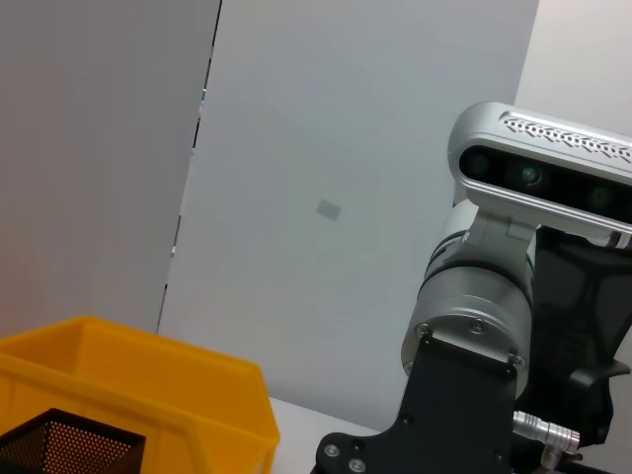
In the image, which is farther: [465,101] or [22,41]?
[465,101]

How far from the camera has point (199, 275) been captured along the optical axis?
2.695 feet

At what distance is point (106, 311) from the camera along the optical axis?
699 millimetres

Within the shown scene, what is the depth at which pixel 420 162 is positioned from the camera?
0.777 meters

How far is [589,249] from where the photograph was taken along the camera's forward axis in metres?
2.133

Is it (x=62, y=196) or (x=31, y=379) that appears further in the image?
(x=62, y=196)

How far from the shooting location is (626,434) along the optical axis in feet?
8.354

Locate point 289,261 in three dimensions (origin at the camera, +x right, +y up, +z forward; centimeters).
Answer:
(-2.6, -3.0, 80.7)

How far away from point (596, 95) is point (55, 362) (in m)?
2.108

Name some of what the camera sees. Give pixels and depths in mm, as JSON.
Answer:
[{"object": "holder", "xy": [69, 445], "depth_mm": 402}, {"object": "bin", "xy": [149, 386], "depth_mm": 560}]

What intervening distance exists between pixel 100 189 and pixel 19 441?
0.320m

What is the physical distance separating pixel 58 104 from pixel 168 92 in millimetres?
189

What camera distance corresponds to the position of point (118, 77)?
24.63 inches

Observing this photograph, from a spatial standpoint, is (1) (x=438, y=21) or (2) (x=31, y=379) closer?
(2) (x=31, y=379)

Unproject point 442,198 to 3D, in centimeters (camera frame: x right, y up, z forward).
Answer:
(17.3, 5.2, 77.8)

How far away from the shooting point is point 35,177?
1.777 ft

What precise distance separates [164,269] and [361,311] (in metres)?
0.272

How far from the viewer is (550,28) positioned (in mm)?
2090
